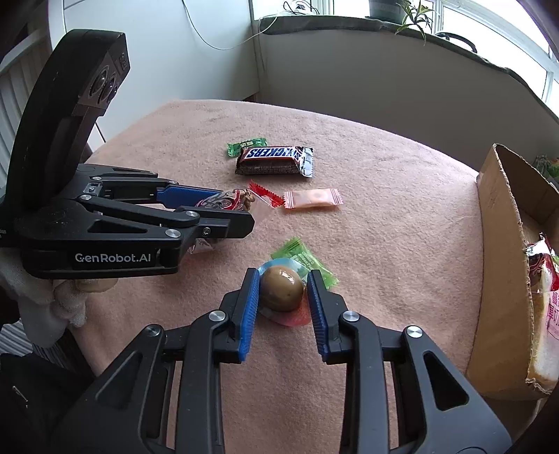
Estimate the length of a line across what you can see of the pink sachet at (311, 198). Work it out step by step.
Real size ≈ 4.9 cm
Opposite edges: (284, 200), (340, 196)
Size in the image = √((340 - 284)² + (200 - 196)²) = 56 px
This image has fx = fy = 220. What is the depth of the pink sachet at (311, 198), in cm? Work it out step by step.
Distance from the camera = focal length × real size / size in the image = 220 × 4.9 / 56 = 19.2 cm
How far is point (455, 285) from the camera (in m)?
0.121
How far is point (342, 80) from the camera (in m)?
0.577
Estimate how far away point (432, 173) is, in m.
0.202
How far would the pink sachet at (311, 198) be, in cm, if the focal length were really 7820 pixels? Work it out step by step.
Distance from the camera = focal length × real size / size in the image = 7820 × 4.9 / 56 = 684.2 cm
